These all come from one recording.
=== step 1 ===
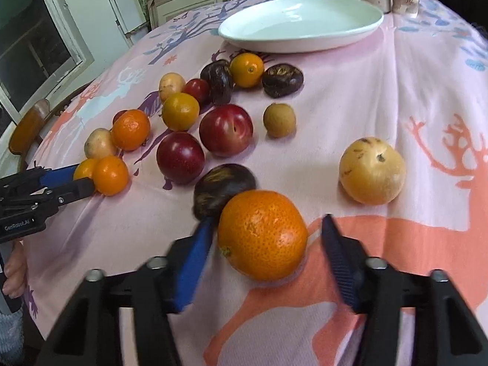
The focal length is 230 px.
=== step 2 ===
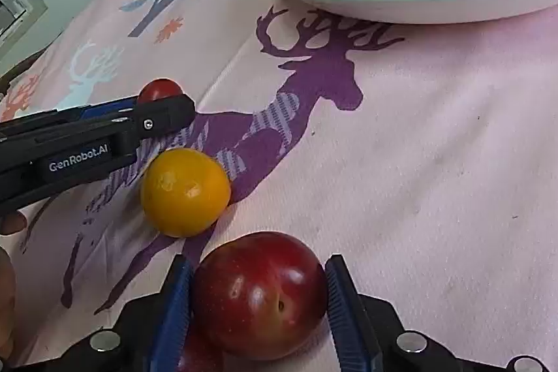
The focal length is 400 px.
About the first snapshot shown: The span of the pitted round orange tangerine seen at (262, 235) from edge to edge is 4 cm.
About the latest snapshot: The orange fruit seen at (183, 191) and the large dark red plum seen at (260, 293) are 6 cm apart.
